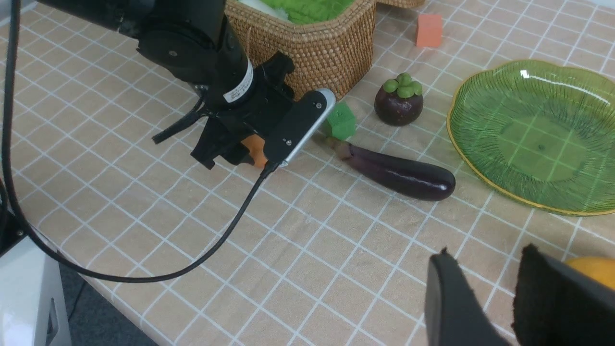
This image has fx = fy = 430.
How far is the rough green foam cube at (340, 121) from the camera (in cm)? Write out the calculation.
Actual size ≈ 3.5 cm
Edges: (330, 127), (354, 115)
Size in the image = √((354 - 330)² + (127 - 115)²) = 27 px
Depth = focal length × actual size / size in the image = 430 × 3.5 / 27 = 55.7 cm
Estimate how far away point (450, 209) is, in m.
0.515
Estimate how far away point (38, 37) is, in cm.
76.3
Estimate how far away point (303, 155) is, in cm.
57.5
